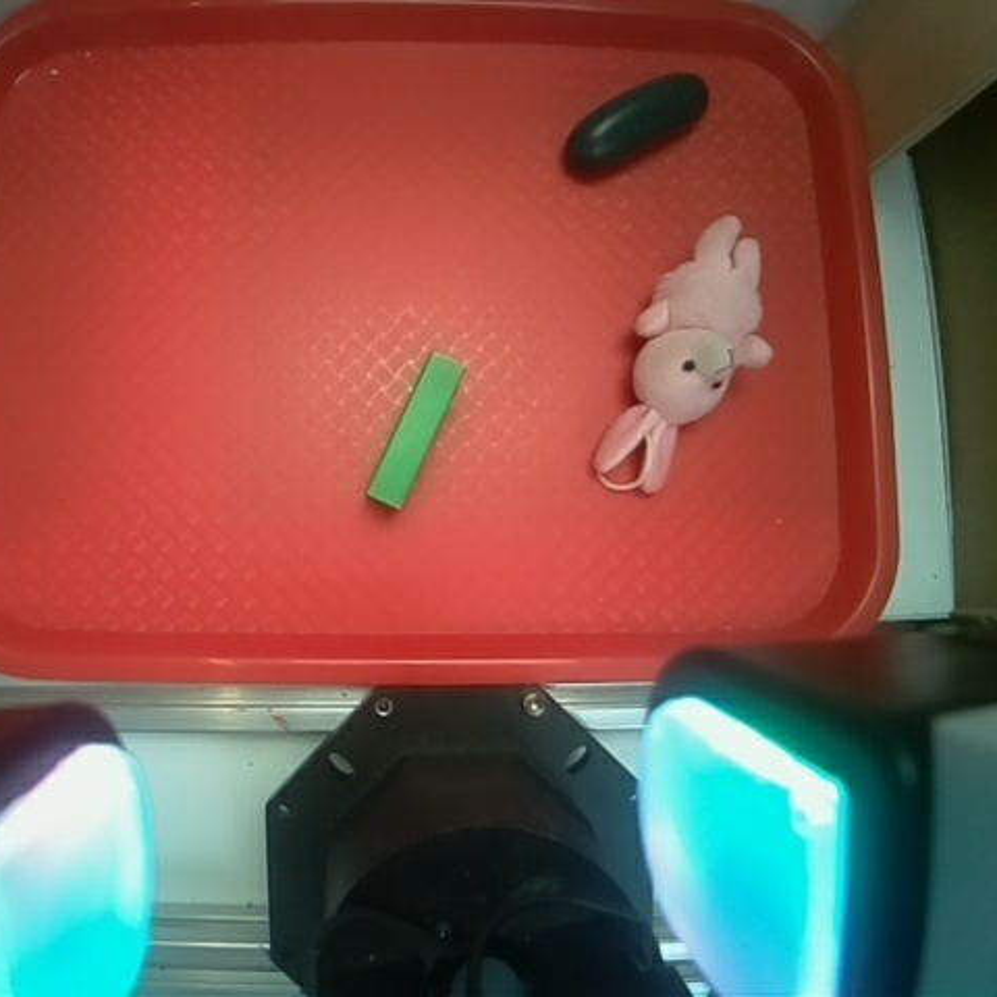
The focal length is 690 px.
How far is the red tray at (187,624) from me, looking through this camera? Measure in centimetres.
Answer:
The depth is 29.6 cm.
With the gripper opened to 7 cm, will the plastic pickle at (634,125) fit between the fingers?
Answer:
yes
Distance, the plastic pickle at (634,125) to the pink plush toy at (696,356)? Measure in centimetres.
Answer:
roughly 11.0 cm
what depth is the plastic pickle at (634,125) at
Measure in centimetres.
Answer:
Approximately 29.4 cm.
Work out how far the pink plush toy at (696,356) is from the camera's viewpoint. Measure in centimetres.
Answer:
Somewhere near 27.8 cm.
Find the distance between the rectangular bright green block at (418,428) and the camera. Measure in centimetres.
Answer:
28.1 cm from the camera.
